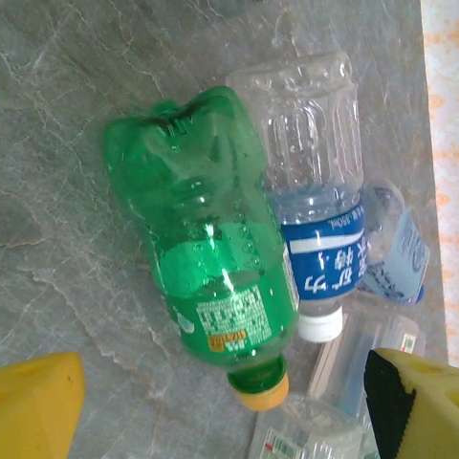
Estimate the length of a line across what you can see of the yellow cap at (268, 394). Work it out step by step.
True size ≈ 2.6 cm
Edge pixels: (242, 403), (288, 388)
Size in pixels = √((288 - 242)² + (403 - 388)²) = 48 px
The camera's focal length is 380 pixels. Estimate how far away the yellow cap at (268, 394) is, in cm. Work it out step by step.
Distance = focal length · true size / size in pixels = 380 · 2.6 / 48 = 20.6 cm
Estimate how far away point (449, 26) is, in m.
0.393
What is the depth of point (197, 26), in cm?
18.2
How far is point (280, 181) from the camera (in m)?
0.172
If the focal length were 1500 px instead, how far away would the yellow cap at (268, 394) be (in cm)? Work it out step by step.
Distance = focal length · true size / size in pixels = 1500 · 2.6 / 48 = 81.2 cm
